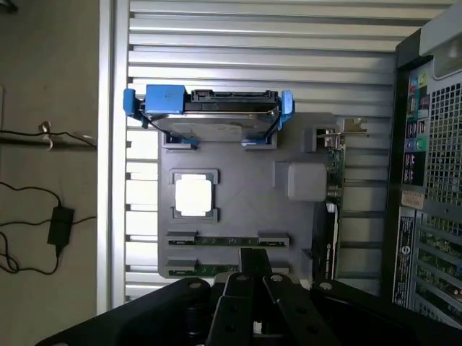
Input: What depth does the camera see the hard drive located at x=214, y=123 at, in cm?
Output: 22.1 cm
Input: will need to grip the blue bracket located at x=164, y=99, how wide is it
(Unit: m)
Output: 0.028 m
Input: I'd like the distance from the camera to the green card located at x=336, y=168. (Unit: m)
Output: 0.278 m
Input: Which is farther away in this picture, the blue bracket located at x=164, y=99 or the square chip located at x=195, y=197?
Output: the square chip
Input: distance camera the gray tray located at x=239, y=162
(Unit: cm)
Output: 34.6 cm
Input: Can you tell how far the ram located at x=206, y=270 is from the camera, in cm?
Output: 35.0 cm
